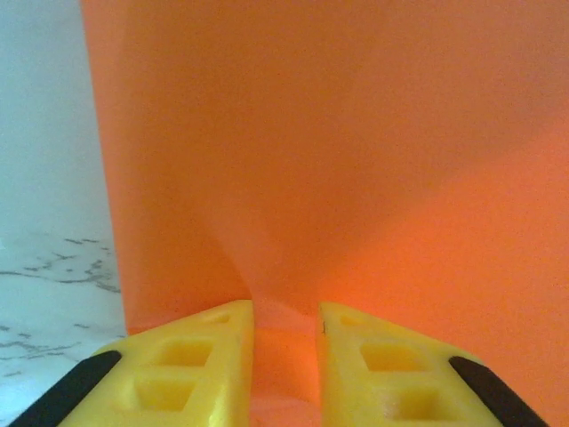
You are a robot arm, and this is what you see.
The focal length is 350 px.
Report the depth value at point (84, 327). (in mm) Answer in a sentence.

From the viewpoint of this photo, point (84, 327) is 83 mm away.

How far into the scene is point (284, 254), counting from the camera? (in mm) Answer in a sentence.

The depth of point (284, 254) is 87 mm.

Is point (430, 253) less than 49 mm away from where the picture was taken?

No.

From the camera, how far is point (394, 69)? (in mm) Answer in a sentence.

Seen from the camera, point (394, 69) lies at a depth of 77 mm.

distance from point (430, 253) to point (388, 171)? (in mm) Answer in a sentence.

In the real scene, point (430, 253) and point (388, 171) are separated by 30 mm, point to point.

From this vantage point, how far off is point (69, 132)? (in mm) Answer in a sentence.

Looking through the camera, point (69, 132) is about 64 mm away.

